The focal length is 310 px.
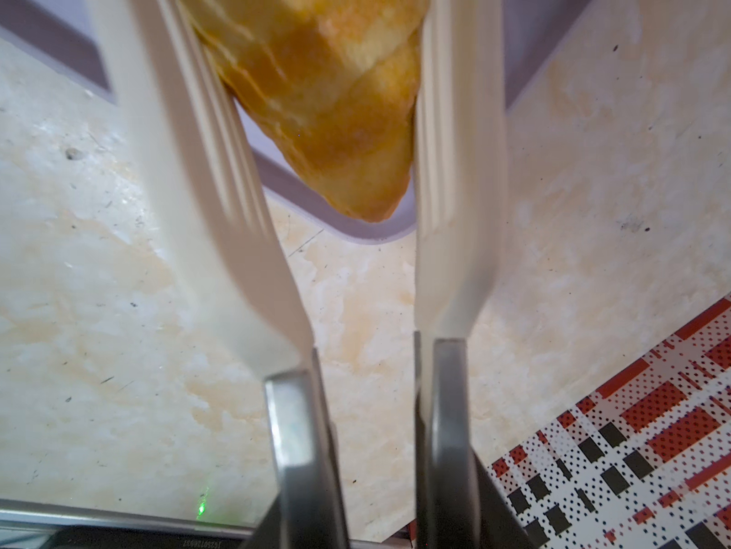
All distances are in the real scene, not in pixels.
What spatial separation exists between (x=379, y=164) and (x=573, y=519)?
0.461 metres

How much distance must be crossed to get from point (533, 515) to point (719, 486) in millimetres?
185

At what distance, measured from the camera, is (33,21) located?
0.305 ft

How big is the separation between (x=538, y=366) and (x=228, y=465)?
0.269 m

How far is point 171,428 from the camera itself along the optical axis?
0.201 metres

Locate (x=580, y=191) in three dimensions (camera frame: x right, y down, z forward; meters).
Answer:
(0.132, -0.048, 0.181)

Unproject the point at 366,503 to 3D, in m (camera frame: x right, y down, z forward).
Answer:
(0.002, 0.228, 0.332)

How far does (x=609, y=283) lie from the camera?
238mm

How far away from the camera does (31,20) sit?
0.093 m

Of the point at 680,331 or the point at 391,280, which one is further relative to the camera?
the point at 680,331

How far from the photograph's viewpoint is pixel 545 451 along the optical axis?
0.395m

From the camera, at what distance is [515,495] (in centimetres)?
39.5

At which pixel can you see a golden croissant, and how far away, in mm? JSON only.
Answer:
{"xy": [332, 119], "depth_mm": 70}

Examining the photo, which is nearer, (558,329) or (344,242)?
(344,242)

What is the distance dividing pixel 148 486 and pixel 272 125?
263 mm

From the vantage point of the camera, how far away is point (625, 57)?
0.143 metres

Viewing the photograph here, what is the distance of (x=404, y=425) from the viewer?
0.269 m

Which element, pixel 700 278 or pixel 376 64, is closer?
pixel 376 64
